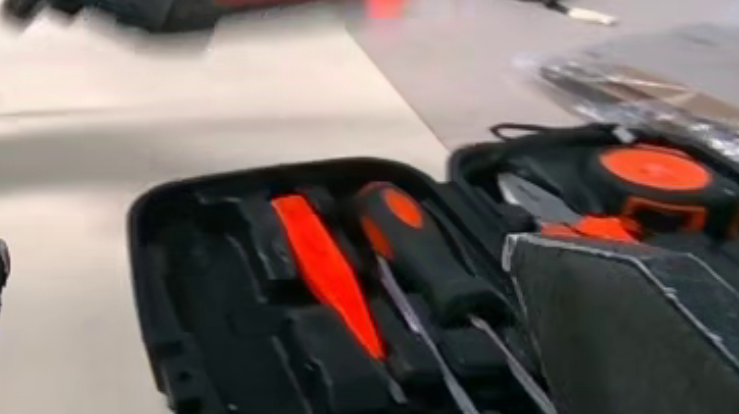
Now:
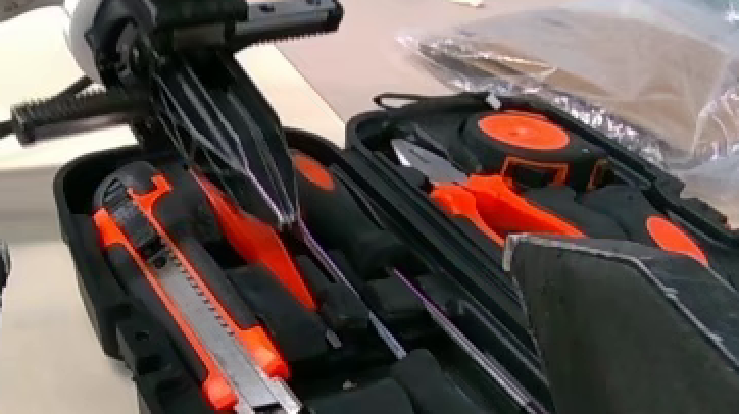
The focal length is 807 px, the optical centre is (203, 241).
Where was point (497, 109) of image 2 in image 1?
[627, 143]
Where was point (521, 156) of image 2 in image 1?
[650, 196]
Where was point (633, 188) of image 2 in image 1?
out of view
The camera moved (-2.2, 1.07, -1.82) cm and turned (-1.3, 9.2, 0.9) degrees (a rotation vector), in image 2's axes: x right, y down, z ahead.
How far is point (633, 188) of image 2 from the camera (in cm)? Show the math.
Match in image 1: out of view, so can't triangulate
Depth: about 38.9 cm
